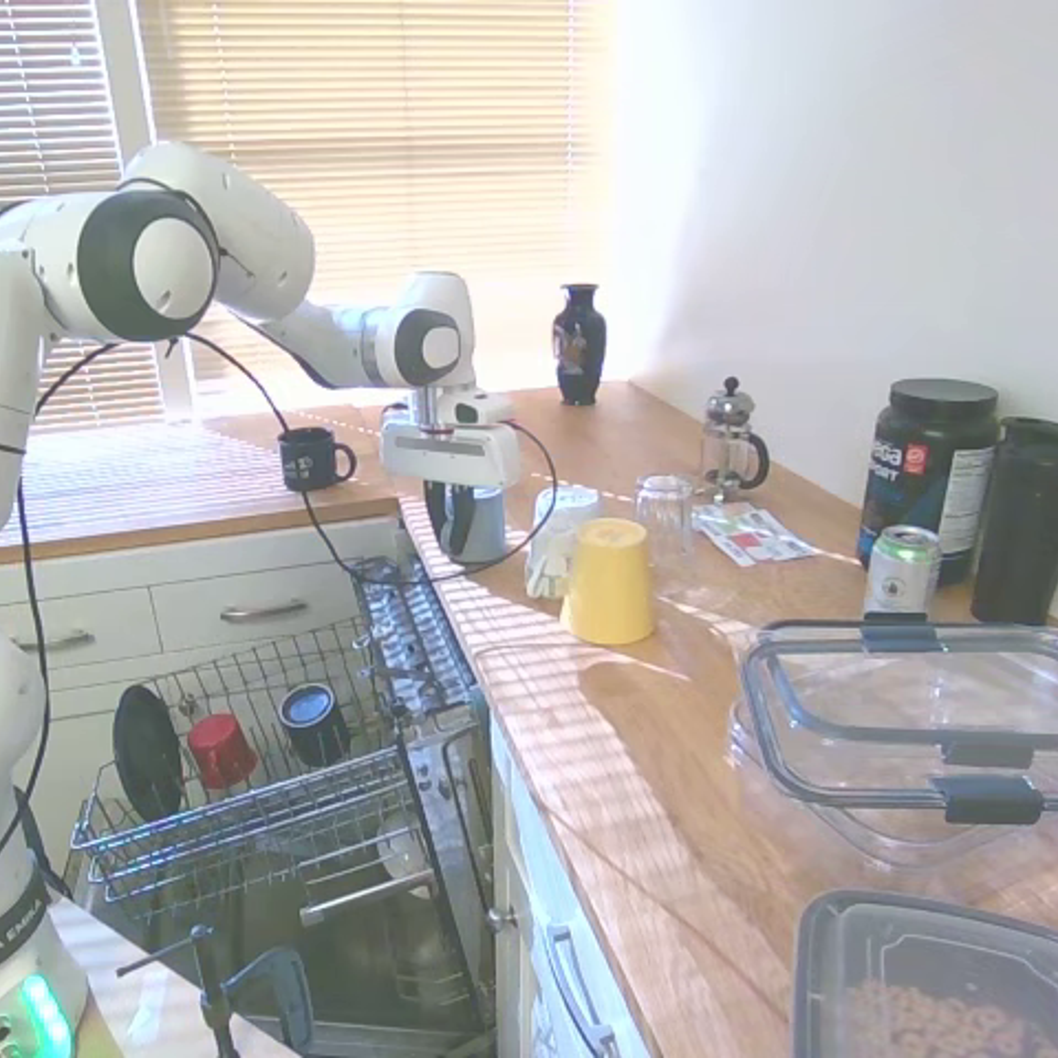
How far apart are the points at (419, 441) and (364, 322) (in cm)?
19.3
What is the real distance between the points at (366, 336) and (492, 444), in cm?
19.3
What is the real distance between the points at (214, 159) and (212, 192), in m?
0.036
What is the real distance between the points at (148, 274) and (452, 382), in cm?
49.3
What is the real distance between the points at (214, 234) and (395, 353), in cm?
27.7
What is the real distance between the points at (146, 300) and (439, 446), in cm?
53.1
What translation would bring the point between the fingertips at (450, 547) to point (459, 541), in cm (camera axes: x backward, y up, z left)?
0.9, 0.9, -1.1
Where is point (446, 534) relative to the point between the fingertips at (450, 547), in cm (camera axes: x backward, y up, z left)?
0.7, 1.7, 0.6
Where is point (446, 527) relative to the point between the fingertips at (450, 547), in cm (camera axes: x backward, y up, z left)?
0.9, 2.6, 0.6
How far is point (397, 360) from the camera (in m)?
0.928
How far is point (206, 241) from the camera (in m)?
0.619
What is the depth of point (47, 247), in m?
0.592
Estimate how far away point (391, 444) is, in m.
1.121
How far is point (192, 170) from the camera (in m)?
0.667
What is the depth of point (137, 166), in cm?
66.8
